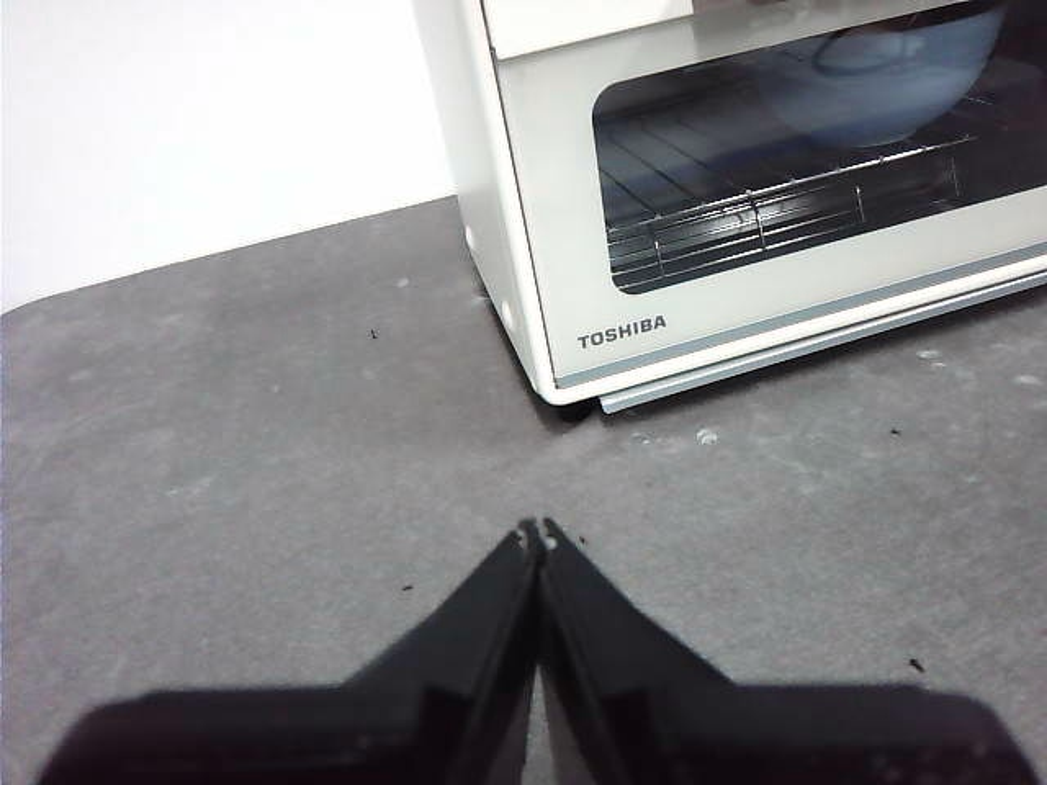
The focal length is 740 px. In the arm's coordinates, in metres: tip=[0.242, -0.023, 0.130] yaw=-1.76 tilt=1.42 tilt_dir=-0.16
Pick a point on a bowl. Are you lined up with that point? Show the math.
Bowl: pixel (892, 74)
Spot straight below the gripper: below the picture
Error right in the picture ≈ 0.153 m
Error up in the picture ≈ 0.239 m
Picture right, in the arm's axes = (cos(yaw), sin(yaw)) = (cos(-1.76), sin(-1.76)) = (-0.188, -0.982)
Picture up, in the arm's axes = (-sin(yaw), cos(yaw)) = (0.982, -0.188)
Move = error right × picture right + error up × picture up = 0.153 × (-0.188, -0.982) + 0.239 × (0.982, -0.188) = (0.206, -0.195) m
Goal = tip + move = (0.242, -0.023) + (0.206, -0.195) = (0.448, -0.218) m
Distance to move = √(0.206² + (-0.195)²) = 0.284 m
Lined up (within 0.02 m)? 0.284 ≥ 0.02, so no
